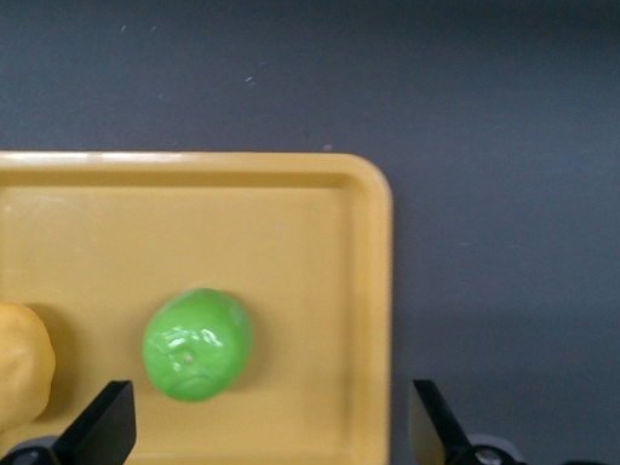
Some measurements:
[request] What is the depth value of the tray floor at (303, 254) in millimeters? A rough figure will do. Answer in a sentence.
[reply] It's roughly 377 millimetres from the lens.
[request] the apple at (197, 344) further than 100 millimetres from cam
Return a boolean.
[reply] true
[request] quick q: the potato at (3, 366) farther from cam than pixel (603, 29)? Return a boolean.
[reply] false
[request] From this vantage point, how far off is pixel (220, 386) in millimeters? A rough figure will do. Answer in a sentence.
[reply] It's 315 millimetres away.
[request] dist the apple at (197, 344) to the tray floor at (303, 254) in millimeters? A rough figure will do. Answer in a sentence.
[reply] I get 113 millimetres.
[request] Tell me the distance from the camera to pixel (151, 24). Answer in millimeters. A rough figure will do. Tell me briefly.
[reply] Close to 362 millimetres.
